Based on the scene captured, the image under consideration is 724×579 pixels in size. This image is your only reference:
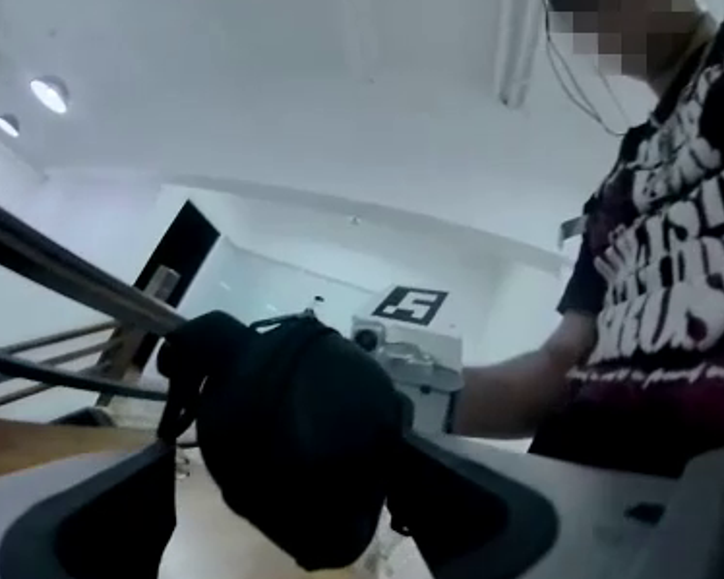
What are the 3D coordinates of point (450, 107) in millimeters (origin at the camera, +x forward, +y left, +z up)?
(2212, -769, 1457)

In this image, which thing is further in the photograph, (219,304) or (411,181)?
(219,304)

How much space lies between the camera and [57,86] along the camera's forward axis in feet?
5.280

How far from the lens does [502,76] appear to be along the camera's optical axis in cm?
192.9

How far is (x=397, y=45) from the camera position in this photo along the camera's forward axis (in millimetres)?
2137

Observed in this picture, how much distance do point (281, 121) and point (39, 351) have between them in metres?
2.701

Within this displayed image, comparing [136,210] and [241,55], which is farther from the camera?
[136,210]

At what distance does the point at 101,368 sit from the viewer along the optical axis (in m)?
1.598

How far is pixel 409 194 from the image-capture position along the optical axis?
193.7 centimetres

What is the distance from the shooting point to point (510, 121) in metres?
2.098

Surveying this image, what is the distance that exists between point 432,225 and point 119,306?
1745 millimetres

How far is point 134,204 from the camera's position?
2740mm

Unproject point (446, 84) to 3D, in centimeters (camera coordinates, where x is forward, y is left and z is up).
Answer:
(231.9, -81.1, 177.0)

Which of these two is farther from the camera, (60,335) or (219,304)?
(219,304)

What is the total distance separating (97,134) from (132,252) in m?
2.329

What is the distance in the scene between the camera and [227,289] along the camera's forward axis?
4.019 metres

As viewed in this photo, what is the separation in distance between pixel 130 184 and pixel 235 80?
1888 mm
